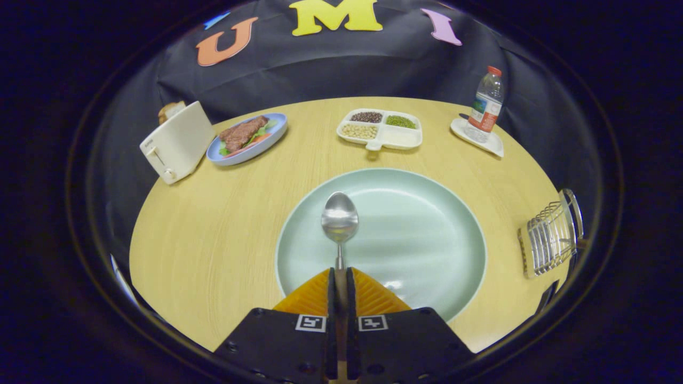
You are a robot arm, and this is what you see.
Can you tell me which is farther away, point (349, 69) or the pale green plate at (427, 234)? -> I think point (349, 69).
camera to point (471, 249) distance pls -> Maybe 0.134 m.
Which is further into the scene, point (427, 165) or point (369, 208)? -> Point (427, 165), I'd say.
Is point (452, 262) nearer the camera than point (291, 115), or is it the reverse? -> Point (452, 262), I think.
